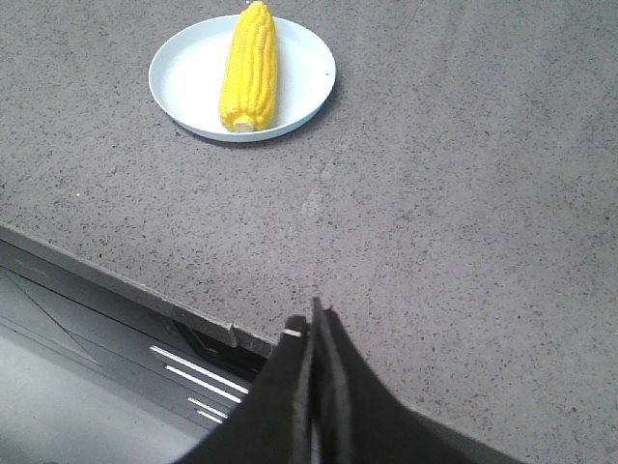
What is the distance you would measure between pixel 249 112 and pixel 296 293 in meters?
0.165

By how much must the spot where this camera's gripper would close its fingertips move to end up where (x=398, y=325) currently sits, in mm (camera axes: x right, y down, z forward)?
(64, 43, 227)

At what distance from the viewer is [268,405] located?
76 mm

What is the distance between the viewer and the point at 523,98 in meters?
0.486

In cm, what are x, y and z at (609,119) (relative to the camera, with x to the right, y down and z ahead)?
(29.8, -9.9, 47.0)

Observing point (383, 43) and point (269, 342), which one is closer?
point (269, 342)

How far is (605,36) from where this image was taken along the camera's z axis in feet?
1.803

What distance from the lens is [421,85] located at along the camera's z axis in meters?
0.494

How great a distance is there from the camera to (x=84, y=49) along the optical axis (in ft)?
1.698

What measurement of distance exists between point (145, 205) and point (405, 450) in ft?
1.220

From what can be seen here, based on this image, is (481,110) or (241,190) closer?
(241,190)

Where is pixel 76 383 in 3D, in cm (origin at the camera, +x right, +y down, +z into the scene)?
(-52.1, 36.9, 109.0)

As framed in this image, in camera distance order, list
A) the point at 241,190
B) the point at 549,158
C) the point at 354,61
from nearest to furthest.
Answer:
1. the point at 241,190
2. the point at 549,158
3. the point at 354,61

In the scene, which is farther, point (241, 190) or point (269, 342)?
point (241, 190)

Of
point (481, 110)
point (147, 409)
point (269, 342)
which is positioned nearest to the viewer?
point (269, 342)

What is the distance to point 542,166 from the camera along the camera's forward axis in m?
0.433

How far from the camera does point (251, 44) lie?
451 mm

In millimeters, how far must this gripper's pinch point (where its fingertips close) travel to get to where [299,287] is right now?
244

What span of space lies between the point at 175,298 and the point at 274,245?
8.6 centimetres

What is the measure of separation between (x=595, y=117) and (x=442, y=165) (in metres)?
0.173

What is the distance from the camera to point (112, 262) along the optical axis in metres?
0.370

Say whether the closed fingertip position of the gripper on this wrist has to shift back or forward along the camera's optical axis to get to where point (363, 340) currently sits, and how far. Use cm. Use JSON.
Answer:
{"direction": "forward", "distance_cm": 22.0}

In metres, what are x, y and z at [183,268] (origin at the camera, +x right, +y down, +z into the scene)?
(-0.094, 0.037, 0.368)

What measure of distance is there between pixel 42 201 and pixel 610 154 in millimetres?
505

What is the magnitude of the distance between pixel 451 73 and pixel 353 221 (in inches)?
8.79

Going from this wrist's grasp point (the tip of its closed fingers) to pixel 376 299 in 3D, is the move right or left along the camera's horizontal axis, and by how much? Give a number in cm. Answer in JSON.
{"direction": "right", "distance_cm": 4.9}

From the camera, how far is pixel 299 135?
1.478 ft
